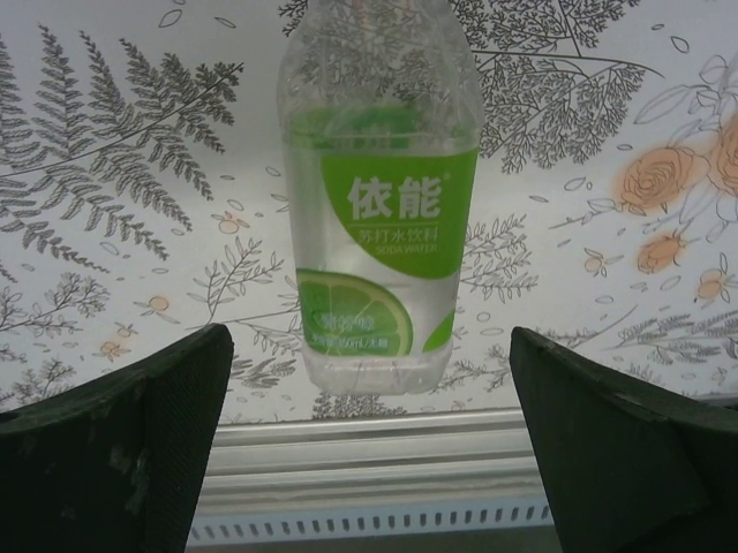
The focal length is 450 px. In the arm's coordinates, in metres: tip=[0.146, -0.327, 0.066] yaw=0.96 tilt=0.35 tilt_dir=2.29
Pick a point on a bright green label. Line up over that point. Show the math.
Bright green label: at (400, 206)
Spot straight below the gripper: (367, 329)
Error right in the picture: about 0.010 m
Error up in the picture: about 0.045 m
Picture right, in the arm's axes = (cos(yaw), sin(yaw)) = (cos(0.96), sin(0.96)) = (0.574, 0.819)
Picture up, in the arm's axes = (-sin(yaw), cos(yaw)) = (-0.819, 0.574)
Move = error right * picture right + error up * picture up = 0.010 * (0.574, 0.819) + 0.045 * (-0.819, 0.574) = (-0.031, 0.034) m
Target = tip + move = (0.146, -0.327) + (-0.031, 0.034) = (0.115, -0.293) m
Distance to move = sqrt((-0.031)^2 + 0.034^2) = 0.046 m
Already lined up (within 0.02 m)? 0.046 >= 0.02, so no
